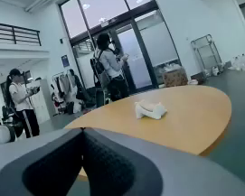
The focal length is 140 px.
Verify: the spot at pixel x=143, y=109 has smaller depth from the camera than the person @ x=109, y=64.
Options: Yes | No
Yes
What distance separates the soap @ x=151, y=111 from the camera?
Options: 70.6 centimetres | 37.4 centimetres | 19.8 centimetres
70.6 centimetres
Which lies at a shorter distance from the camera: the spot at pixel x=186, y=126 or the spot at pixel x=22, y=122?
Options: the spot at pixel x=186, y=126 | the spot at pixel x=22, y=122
the spot at pixel x=186, y=126
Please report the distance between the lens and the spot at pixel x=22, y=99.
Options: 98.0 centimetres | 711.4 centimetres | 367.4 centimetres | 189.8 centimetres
189.8 centimetres
